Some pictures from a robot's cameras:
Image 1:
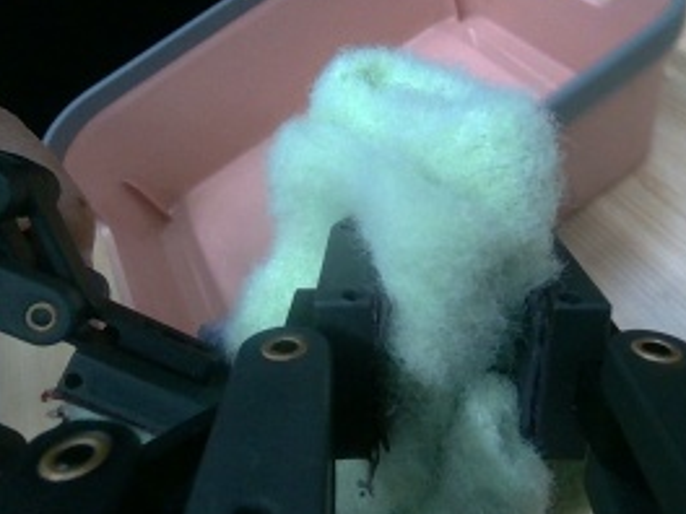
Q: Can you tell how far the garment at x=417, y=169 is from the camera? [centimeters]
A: 7.9 cm.
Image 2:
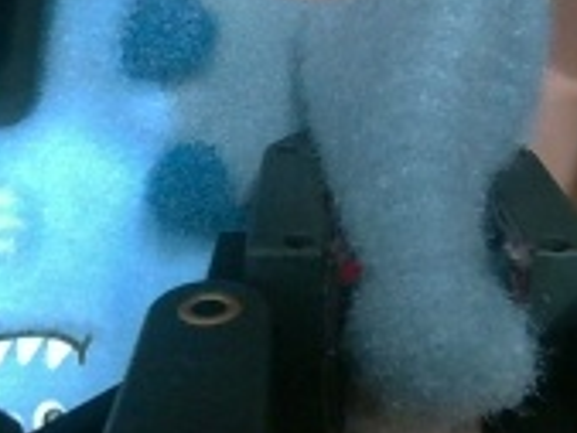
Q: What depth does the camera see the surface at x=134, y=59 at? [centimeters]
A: 10.7 cm.
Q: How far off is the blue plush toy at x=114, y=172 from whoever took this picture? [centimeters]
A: 9.8 cm.
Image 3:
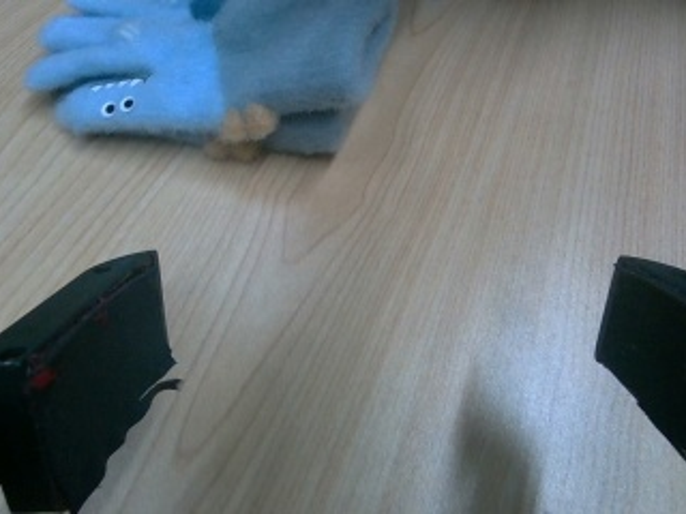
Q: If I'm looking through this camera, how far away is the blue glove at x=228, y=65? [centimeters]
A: 15.1 cm.
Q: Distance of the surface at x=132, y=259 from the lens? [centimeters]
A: 8.0 cm.
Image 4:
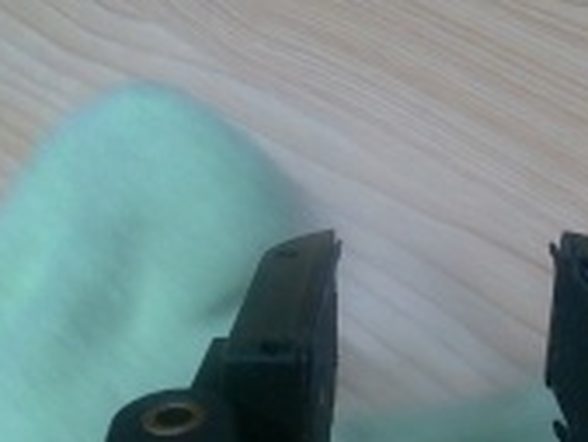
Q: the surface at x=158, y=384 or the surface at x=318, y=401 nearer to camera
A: The surface at x=318, y=401.
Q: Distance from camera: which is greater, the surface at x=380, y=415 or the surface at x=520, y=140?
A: The surface at x=520, y=140.
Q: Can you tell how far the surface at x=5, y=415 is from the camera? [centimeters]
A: 14.9 cm.
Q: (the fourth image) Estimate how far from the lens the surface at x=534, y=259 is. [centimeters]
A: 18.2 cm.
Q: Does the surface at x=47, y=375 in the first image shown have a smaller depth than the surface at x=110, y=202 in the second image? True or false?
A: False.
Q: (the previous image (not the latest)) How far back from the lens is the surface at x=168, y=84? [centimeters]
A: 15.0 cm.
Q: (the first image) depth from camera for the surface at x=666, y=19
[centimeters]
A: 18.3 cm.
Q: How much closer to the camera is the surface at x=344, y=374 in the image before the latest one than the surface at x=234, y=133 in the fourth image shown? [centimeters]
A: 5.0 cm.
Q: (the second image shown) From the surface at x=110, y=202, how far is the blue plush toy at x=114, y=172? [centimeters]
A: 0.4 cm.
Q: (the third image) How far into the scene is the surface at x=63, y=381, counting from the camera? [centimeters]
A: 6.1 cm.
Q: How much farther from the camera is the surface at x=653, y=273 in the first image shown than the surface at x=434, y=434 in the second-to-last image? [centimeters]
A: 11.7 cm.
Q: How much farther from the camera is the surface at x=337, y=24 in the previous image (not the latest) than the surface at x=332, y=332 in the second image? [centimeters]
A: 6.4 cm.
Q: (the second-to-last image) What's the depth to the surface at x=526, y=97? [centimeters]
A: 18.3 cm.
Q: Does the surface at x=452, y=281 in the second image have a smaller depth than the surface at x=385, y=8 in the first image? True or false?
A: True.
